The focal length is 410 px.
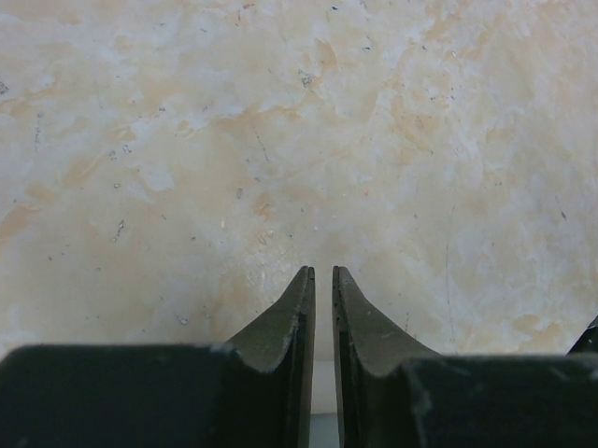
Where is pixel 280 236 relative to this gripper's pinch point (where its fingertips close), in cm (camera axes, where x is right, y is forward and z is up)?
(-1.9, 7.5, 1.2)

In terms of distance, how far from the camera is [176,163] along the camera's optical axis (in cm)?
20.9

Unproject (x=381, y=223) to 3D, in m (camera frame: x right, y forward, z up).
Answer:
(0.052, 0.252, 0.000)

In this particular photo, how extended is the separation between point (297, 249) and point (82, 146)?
11.7 centimetres

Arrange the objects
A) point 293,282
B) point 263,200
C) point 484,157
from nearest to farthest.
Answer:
point 293,282, point 263,200, point 484,157

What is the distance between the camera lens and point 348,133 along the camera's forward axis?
255 millimetres

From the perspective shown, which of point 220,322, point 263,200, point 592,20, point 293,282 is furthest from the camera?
point 592,20

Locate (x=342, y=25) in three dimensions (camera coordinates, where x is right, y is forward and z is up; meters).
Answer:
(0.030, 0.269, 0.134)

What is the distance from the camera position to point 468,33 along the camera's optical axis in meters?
0.32

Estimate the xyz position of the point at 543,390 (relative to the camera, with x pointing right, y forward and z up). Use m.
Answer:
(0.019, 0.030, -0.013)

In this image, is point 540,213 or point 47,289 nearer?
point 47,289

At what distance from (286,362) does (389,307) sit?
0.599 feet

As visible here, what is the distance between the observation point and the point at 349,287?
0.12m

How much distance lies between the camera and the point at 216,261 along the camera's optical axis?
0.681 feet

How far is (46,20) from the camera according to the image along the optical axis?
0.20m

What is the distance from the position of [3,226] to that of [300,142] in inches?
5.88

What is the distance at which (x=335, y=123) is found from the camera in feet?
0.83

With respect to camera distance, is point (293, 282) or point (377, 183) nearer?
point (293, 282)

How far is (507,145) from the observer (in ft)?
1.03

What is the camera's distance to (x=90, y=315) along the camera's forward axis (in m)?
0.18

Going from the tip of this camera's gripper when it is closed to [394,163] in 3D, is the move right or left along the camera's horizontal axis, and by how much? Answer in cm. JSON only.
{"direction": "right", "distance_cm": 5.5}

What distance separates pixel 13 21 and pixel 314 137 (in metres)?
0.16

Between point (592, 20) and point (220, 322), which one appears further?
point (592, 20)

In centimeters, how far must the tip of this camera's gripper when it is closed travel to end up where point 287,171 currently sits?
9.9

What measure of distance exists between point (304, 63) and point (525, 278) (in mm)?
223

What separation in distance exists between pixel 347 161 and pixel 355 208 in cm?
3.0

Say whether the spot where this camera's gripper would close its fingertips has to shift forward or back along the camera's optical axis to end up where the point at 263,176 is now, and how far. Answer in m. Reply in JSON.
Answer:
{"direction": "forward", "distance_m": 0.078}
